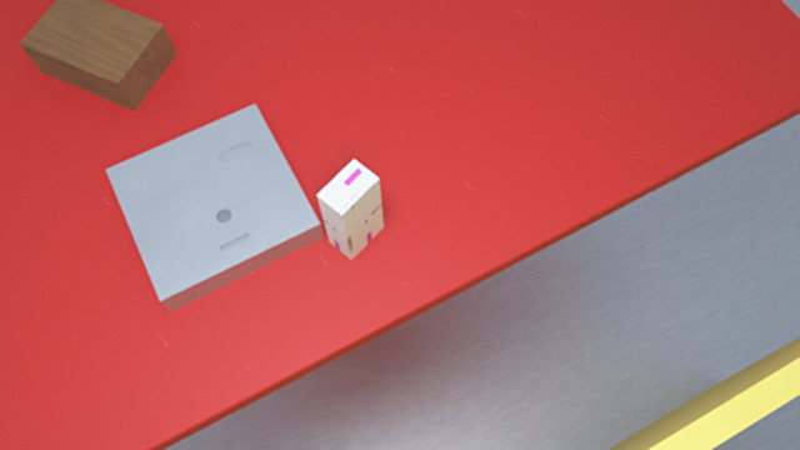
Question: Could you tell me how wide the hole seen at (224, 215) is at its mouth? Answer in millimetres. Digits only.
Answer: 19

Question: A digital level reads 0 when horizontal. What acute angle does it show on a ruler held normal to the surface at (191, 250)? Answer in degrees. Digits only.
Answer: 90

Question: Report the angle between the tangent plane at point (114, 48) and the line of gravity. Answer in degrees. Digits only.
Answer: 90

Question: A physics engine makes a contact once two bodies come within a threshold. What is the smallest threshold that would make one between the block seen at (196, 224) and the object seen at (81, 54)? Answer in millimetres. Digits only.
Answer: 102

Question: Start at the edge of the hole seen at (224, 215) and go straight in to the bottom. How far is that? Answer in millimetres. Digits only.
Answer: 20

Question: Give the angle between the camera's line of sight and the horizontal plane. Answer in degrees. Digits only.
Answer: 65

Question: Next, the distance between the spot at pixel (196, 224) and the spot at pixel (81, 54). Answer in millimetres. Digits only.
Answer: 310

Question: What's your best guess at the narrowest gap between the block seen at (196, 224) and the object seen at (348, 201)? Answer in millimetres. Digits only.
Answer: 10

